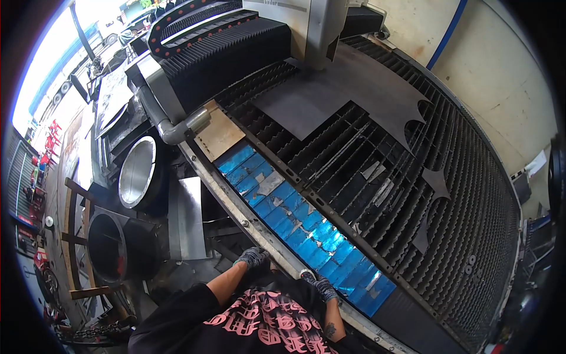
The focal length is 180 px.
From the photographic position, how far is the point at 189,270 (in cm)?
131.2

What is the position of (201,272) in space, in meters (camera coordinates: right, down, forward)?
(-0.732, 0.806, 1.306)

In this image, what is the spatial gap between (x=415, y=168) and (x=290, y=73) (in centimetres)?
116.7

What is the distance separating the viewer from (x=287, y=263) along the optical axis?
0.714 meters

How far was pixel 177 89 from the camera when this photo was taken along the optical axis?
67.6 centimetres

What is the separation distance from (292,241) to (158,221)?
1.539m

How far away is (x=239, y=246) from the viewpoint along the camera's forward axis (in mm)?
1453

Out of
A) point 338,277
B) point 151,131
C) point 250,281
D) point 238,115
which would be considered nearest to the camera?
point 250,281

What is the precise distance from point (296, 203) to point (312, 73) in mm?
925

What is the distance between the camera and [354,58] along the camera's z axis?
4.179 ft

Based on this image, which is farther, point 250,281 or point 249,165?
point 249,165

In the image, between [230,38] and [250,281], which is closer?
[250,281]

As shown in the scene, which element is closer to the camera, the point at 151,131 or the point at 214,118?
the point at 214,118

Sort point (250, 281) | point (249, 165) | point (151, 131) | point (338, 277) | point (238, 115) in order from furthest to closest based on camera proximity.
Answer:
point (151, 131)
point (238, 115)
point (249, 165)
point (338, 277)
point (250, 281)

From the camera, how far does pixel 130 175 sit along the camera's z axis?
1.236 m

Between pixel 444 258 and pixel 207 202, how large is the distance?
69.99 inches

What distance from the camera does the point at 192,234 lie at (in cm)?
145.5

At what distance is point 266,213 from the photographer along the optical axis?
803 millimetres

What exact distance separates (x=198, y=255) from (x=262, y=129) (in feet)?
3.716

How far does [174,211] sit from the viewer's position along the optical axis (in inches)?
54.43

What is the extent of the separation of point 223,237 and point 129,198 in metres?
0.986

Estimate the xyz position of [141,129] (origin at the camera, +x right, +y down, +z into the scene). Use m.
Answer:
(-1.513, -0.527, 1.404)

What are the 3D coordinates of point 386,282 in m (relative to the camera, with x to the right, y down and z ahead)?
(0.493, 0.502, 0.682)
